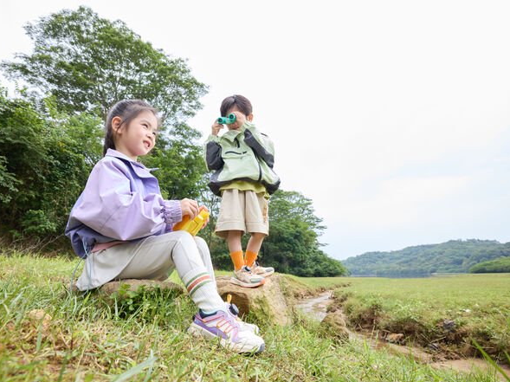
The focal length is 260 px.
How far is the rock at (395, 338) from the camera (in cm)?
369.3
